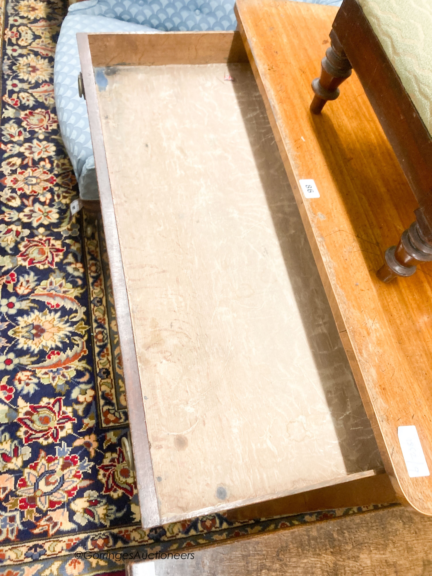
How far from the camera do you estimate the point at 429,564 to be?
2.42 ft

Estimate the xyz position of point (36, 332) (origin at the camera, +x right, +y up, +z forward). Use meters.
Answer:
(-0.50, -0.12, 1.12)

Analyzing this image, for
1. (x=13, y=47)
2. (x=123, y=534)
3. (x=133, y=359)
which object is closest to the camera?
(x=133, y=359)

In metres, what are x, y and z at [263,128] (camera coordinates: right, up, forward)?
(0.11, 0.37, 0.94)

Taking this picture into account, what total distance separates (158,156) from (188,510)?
67 centimetres

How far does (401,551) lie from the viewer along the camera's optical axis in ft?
2.42

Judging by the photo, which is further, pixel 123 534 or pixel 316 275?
pixel 123 534

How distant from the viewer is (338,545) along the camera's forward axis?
0.72 meters

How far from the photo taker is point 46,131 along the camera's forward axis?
1.42 metres

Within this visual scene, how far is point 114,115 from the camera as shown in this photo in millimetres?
879

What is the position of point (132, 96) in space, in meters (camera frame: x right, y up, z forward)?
(-0.19, 0.43, 0.91)

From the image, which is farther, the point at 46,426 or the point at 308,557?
the point at 46,426

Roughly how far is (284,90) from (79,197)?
66 cm

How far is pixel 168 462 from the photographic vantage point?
62 cm

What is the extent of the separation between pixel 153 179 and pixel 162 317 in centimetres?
30

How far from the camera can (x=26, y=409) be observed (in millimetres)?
1039

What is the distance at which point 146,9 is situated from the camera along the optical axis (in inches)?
47.9

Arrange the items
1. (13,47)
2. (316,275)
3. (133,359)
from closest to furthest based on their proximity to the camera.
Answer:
(133,359), (316,275), (13,47)

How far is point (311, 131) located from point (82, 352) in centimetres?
81

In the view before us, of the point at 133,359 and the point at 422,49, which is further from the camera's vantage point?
the point at 133,359

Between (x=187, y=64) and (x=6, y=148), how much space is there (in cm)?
75

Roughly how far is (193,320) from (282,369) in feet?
0.59

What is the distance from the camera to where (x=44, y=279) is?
3.89 feet
